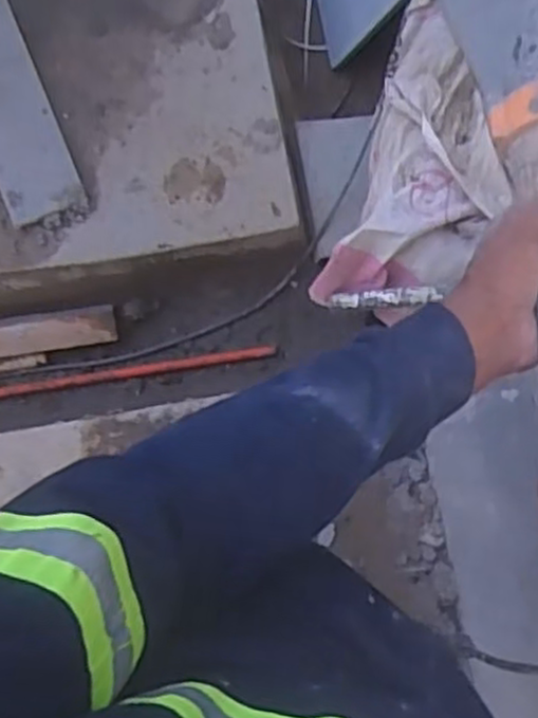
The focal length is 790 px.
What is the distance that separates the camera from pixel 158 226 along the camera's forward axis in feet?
4.893

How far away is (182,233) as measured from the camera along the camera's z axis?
149.9 cm

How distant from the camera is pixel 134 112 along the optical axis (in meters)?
1.488

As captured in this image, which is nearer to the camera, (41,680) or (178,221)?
(41,680)

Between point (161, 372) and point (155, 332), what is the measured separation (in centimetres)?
8.9

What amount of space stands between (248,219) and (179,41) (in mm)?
363

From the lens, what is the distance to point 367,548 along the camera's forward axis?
1.401m

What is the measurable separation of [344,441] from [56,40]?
1.302 m

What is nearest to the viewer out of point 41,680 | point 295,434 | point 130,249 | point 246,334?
point 41,680

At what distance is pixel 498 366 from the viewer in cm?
45.9

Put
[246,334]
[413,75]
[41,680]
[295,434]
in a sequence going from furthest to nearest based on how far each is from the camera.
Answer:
[246,334] > [413,75] > [295,434] > [41,680]

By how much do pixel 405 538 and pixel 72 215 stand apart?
84.2 cm

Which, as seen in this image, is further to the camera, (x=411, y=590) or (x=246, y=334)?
(x=246, y=334)

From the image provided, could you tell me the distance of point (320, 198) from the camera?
5.282 ft

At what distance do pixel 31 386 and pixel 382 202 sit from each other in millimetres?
793

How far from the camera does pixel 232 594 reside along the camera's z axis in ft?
1.247

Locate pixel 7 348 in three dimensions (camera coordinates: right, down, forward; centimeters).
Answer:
(-52.1, -2.1, 159.2)

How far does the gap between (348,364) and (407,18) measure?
1.184 metres

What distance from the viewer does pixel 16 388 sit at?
63.30 inches

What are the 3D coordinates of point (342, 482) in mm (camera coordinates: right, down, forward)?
(39, 65, 415)

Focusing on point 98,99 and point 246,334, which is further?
point 246,334

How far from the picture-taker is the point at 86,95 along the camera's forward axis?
4.846 ft

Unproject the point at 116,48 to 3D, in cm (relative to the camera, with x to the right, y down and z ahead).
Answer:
(-28.3, -57.8, 148.0)
